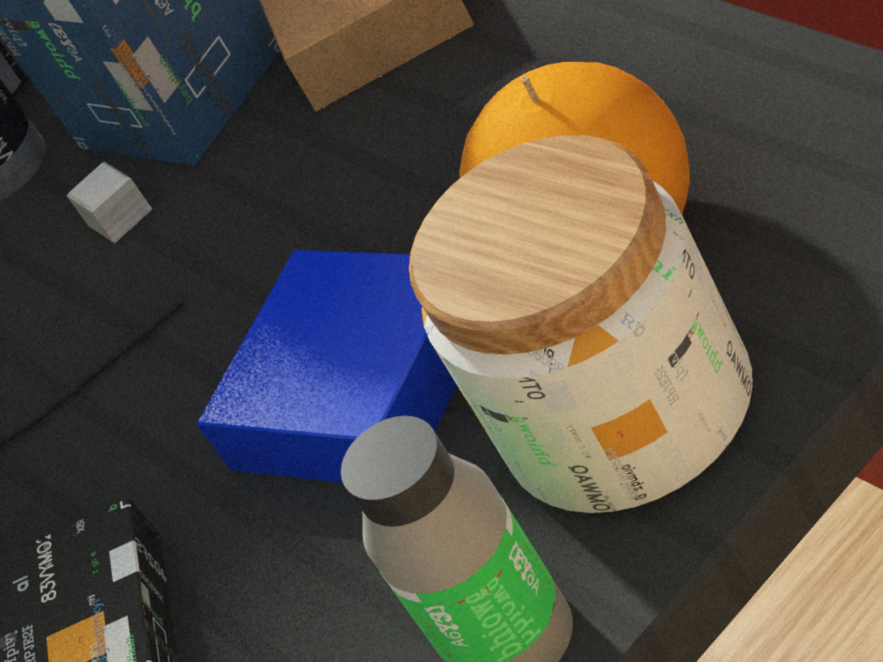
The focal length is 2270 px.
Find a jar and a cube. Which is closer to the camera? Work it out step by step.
Jar: pixel (581, 323), depth ≈ 66.5 cm
Cube: pixel (109, 202), depth ≈ 91.8 cm
Comparison: 66.5 < 91.8
Answer: jar
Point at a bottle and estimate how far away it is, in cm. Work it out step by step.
Location: (453, 549)
Opposite edges: (394, 590), (510, 512)
Apparent size = √((510 - 394)² + (590 - 512)²) = 140 px
Actual size ≈ 4.1 cm
Distance = focal length · actual size / apparent size = 2270 · 4.1 / 140 = 66.5 cm
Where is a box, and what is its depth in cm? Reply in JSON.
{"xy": [326, 366], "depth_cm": 78.4}
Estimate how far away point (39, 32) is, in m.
0.919
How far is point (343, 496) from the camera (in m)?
0.780
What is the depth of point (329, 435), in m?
0.761
